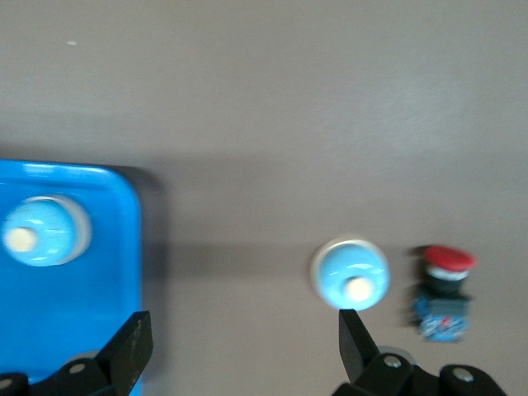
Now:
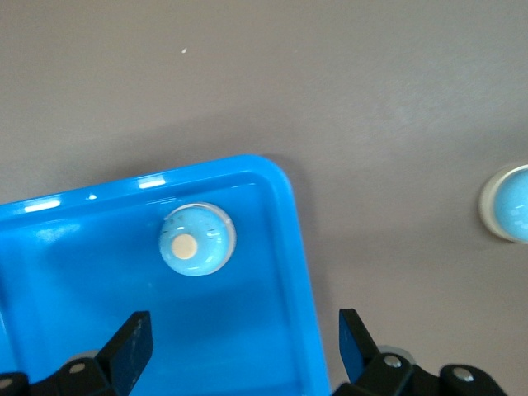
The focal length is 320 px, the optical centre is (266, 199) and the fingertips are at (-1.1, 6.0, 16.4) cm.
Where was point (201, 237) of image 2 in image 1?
[41, 234]
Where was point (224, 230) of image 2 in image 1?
[73, 229]
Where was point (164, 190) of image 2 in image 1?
[18, 178]
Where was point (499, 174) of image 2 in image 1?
[335, 240]
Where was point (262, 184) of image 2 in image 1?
[118, 195]
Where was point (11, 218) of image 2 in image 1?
out of view
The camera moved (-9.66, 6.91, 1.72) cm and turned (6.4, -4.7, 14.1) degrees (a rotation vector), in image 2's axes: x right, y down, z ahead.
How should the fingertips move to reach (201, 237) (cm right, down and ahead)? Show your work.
Same point in image 1: (41, 234)
Lens distortion: small
Corrected for the turn = (41, 234) rotated by (-6.4, 4.7, -14.1) degrees = (91, 318)
Parallax in x = 91 - 201 = -110 px
Pixels from centre = 91 - 266 = -175 px
Depth = (focal length · move right - pixels from centre · move ahead) / parallax = (320 · (-9.66) - (-175) · 1.72) / (-110) = (-3091.2 - (-301)) / (-110) = -2790.2 / (-110) = 25.4 cm
Right of the camera = (x - centre x) · depth / focal length = (201 - 266) · 25.4 / 320 = -5.2 cm
Down from the camera = (y - centre y) · depth / focal length = (237 - 199) · 25.4 / 320 = 3.0 cm
Offset = (right, down, depth) - fingertips = (-5.2, 3.0, 25.4) - (-1.1, 6.0, 16.4) = (-4.1, -3.0, 9.0) cm
Would the fingertips close on that exact spot? no
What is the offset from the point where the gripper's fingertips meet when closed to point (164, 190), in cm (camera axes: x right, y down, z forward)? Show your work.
Same point in image 1: (18, 178)
Lens distortion: small
Corrected for the turn = (18, 178) rotated by (-6.4, 4.7, -14.1) degrees = (62, 269)
Parallax in x = 62 - 164 = -102 px
Pixels from centre = 62 - 266 = -204 px
Depth = (focal length · move right - pixels from centre · move ahead) / parallax = (320 · (-9.66) - (-204) · 1.72) / (-102) = (-3091.2 - (-350.88)) / (-102) = -2740.32 / (-102) = 26.9 cm
Right of the camera = (x - centre x) · depth / focal length = (164 - 266) · 26.9 / 320 = -8.6 cm
Down from the camera = (y - centre y) · depth / focal length = (190 - 199) · 26.9 / 320 = -0.8 cm
Offset = (right, down, depth) - fingertips = (-8.6, -0.8, 26.9) - (-1.1, 6.0, 16.4) = (-7.5, -6.8, 10.5) cm
Would the fingertips close on that exact spot? no
